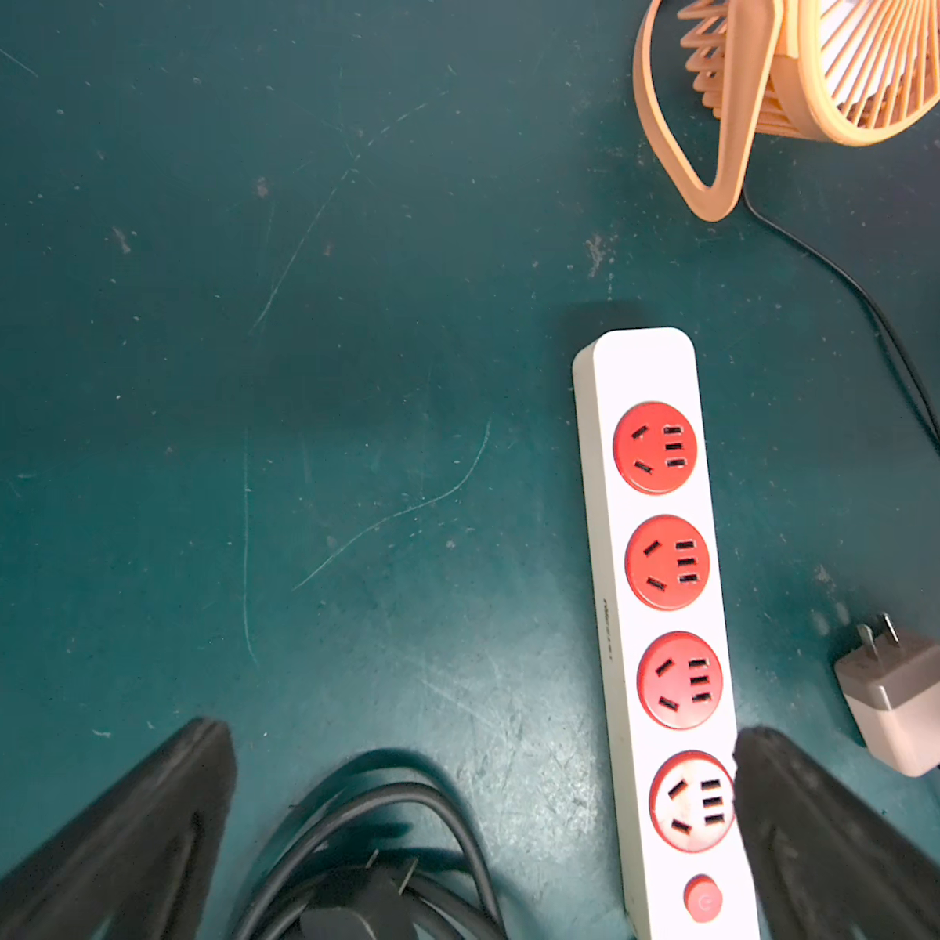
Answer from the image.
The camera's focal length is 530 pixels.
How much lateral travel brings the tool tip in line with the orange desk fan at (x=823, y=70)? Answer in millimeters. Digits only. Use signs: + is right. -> 121
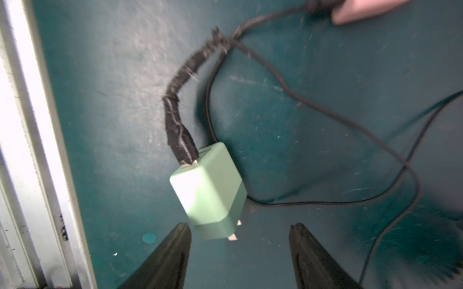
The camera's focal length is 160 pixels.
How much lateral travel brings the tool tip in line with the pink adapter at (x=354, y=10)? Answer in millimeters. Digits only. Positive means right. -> 66
